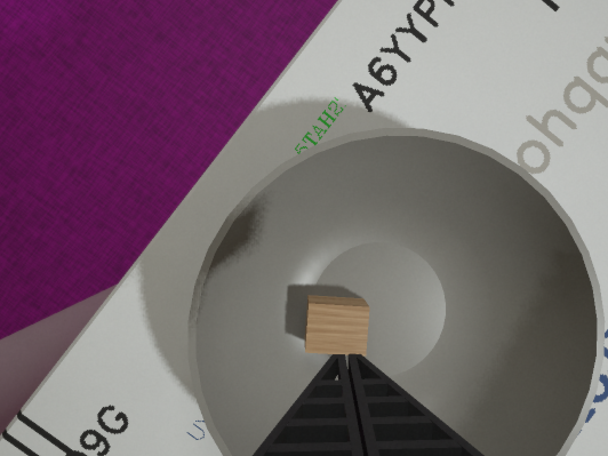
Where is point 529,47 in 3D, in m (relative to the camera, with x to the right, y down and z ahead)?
(0.111, -0.089, 0.222)

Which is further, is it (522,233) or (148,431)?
(148,431)

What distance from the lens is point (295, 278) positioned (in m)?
0.221

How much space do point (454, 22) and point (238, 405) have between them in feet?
0.661

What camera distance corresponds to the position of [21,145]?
1.033 m

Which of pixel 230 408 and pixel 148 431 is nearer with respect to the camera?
pixel 230 408

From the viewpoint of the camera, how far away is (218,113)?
103.6cm

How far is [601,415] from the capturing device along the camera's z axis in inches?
9.22

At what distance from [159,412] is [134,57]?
971 mm

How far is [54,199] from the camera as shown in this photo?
3.417 feet

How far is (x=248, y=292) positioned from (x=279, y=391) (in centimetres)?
4.8

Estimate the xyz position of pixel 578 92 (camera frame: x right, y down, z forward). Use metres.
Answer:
(0.136, -0.067, 0.224)

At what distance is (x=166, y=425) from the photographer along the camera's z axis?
0.230m

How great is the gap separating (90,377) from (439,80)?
0.726 feet

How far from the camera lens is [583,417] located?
0.181 m

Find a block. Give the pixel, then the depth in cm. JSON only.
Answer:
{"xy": [336, 325], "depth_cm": 20.6}

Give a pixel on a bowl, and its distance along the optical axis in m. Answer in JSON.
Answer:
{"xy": [431, 284], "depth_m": 0.224}

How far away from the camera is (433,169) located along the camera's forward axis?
0.195 metres
